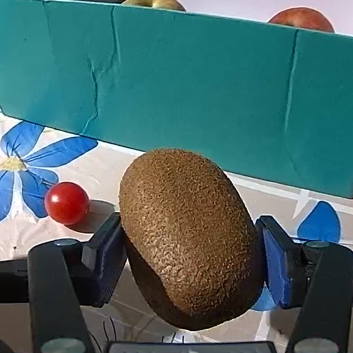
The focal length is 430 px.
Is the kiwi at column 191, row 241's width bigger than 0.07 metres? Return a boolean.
False
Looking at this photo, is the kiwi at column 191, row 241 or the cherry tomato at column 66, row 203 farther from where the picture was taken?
It would be the cherry tomato.
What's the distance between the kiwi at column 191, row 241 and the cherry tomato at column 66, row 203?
I get 0.146 metres.
